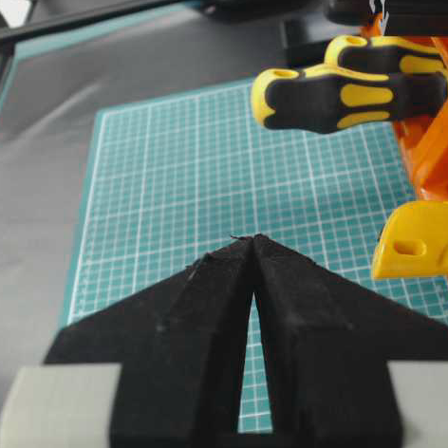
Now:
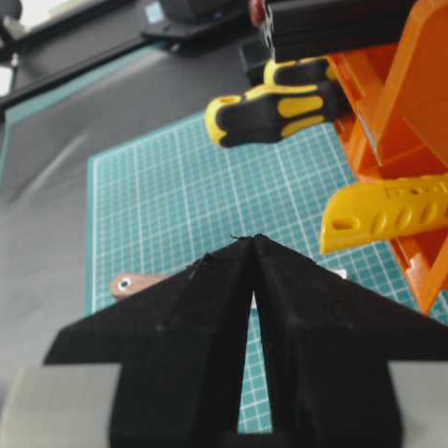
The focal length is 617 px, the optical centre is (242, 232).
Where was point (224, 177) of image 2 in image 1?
[243, 158]
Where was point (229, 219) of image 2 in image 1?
[241, 205]
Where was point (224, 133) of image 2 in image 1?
[272, 111]
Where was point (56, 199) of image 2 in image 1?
[55, 149]
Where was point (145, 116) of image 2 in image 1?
[167, 77]
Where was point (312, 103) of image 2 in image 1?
[379, 96]
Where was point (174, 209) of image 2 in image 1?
[182, 183]
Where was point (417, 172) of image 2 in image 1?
out of view
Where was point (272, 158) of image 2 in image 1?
[299, 147]
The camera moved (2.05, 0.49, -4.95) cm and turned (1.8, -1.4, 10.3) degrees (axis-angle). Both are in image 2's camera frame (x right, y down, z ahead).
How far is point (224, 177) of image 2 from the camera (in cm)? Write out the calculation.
In image 1: (243, 158)
Lens distortion: small
Corrected for the turn = (243, 158) rotated by (-1.8, 1.4, -10.3) degrees = (246, 177)
Parallax in x = 246 − 224 = 22 px
Pixels from centre = 246 − 242 = 4 px
Depth = (focal length × move right − pixels from centre × move ahead) / parallax = (617 × 2.05 − 4 × (-4.95)) / 22 = (1264.85 − (-19.8)) / 22 = 1284.65 / 22 = 58.4 cm
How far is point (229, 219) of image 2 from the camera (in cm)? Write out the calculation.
In image 1: (241, 205)
Lens distortion: small
Corrected for the turn = (241, 205) rotated by (-1.8, 1.4, -10.3) degrees = (253, 224)
Parallax in x = 253 − 229 = 24 px
Pixels from centre = 253 − 242 = 11 px
Depth = (focal length × move right − pixels from centre × move ahead) / parallax = (617 × 2.05 − 11 × (-4.95)) / 24 = (1264.85 − (-54.45)) / 24 = 1319.3 / 24 = 55.0 cm
